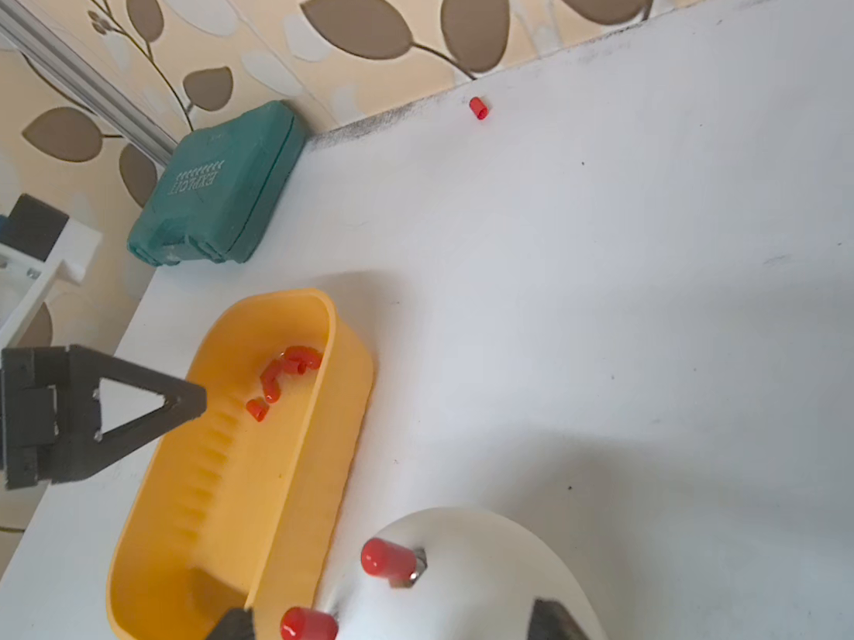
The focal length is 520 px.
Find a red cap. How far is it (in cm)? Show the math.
Position in the image: (306, 627)
Opposite edges: (280, 623), (337, 633)
Apparent size = √((337 - 280)² + (633 - 623)²) = 58 px
Actual size ≈ 2.1 cm
Depth = focal length × actual size / apparent size = 520 × 2.1 / 58 = 18.8 cm
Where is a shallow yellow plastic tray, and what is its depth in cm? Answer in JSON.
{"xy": [224, 543], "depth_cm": 42.3}
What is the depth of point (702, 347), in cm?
27.6
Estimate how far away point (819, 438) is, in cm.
23.0
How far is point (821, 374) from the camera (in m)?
0.240
